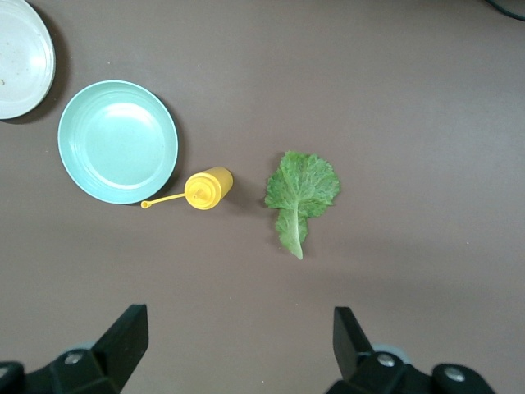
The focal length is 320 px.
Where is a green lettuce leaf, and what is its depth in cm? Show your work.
Position in the image: (301, 194)
Edges: (278, 232), (319, 157)
Size in pixels = sqrt((319 - 278)^2 + (232 - 157)^2) = 85 px
Physical size ≈ 14.3 cm
Distance from the camera = focal length * physical size / size in pixels = 320 * 14.3 / 85 = 53.8 cm
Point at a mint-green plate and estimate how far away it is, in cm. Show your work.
Position in the image: (118, 142)
Edges: (118, 80), (118, 203)
Size in pixels = 203 - 80 = 123 px
Physical size ≈ 19.9 cm
Distance from the camera = focal length * physical size / size in pixels = 320 * 19.9 / 123 = 51.8 cm
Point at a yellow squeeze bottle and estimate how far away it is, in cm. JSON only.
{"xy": [209, 189], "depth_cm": 39.1}
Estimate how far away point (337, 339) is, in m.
0.141
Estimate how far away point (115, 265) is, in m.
0.573
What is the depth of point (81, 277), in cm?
58.0
